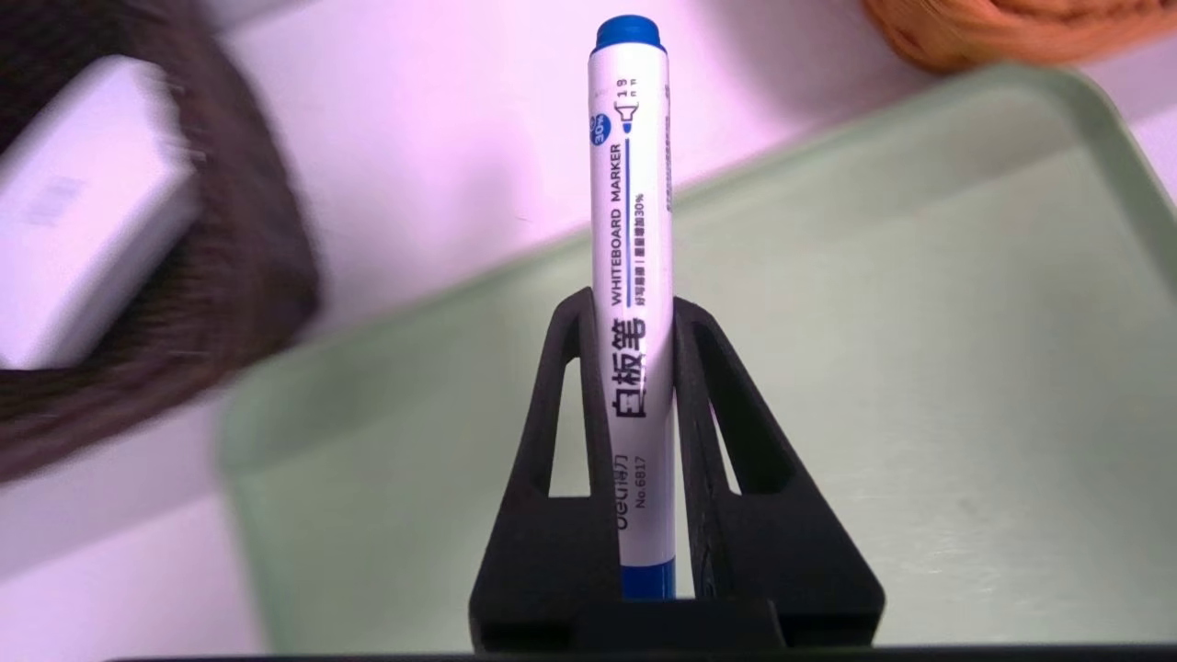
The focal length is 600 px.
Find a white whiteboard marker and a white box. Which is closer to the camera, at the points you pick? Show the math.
White whiteboard marker: at (630, 229), depth ≈ 11.4 cm
White box: at (84, 203), depth ≈ 22.1 cm
Comparison: 11.4 < 22.1
Closer to the camera: white whiteboard marker
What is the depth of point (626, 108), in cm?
11.3
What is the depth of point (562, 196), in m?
0.26
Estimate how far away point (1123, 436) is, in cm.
21.7
